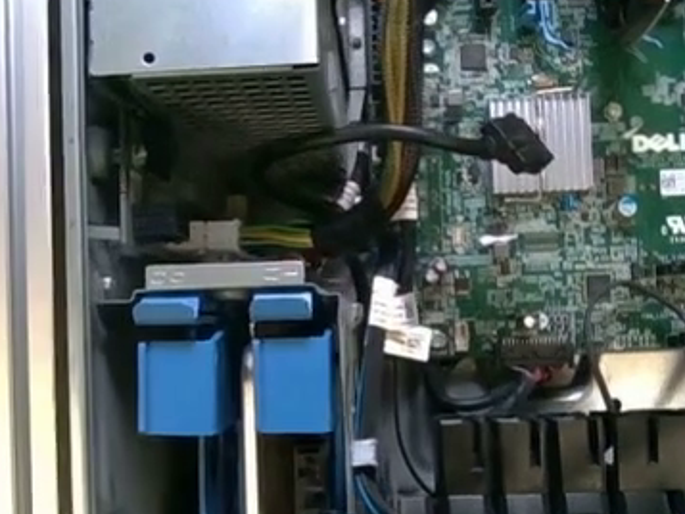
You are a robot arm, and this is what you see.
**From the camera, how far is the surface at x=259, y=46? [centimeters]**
The depth is 20.6 centimeters.

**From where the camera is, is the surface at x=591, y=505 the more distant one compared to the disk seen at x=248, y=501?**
Yes

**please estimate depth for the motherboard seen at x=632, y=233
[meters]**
Its depth is about 0.342 meters.

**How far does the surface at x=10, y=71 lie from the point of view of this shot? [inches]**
15.4 inches, roughly.

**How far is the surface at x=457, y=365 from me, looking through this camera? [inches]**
Maybe 13.6 inches.

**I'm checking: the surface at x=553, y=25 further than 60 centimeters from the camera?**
No

